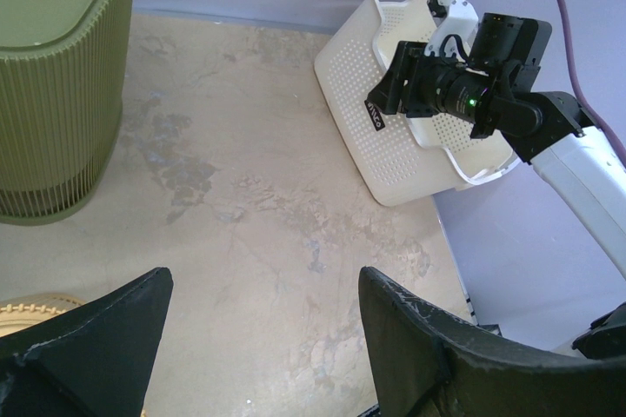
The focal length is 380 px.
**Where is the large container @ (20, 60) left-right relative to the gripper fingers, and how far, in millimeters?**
139 millimeters to the left, more or less.

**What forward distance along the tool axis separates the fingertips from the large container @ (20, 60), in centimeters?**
Estimated 11.8 centimeters.

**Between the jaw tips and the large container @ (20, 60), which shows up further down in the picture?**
The jaw tips are further down in the picture.

